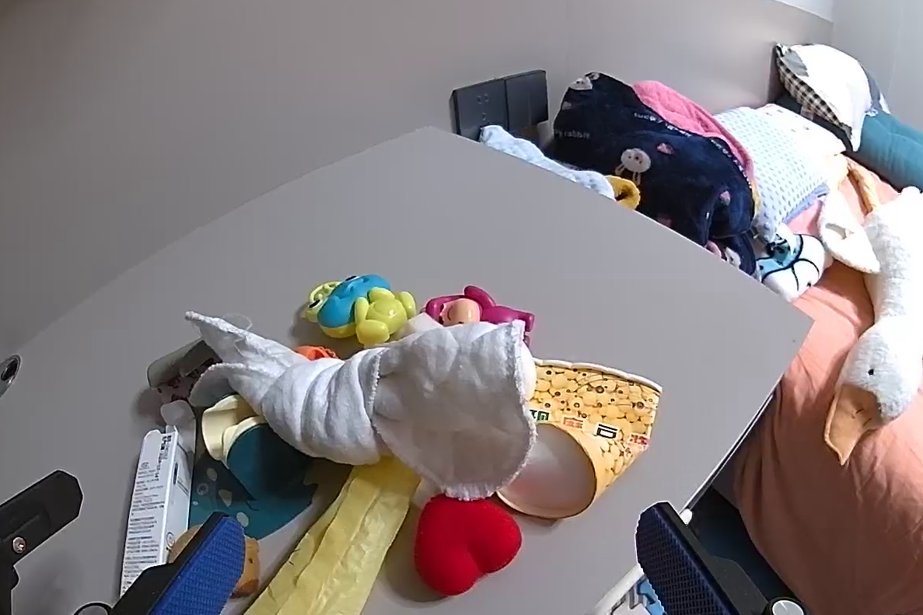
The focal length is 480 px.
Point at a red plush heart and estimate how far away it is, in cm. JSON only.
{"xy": [463, 542], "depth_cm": 19.7}
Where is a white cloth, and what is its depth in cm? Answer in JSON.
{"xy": [438, 398], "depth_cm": 18.1}
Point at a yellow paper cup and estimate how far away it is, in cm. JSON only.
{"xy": [593, 412], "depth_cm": 24.4}
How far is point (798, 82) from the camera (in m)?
1.015
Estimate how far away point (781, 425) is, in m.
0.616
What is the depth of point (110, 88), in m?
0.298
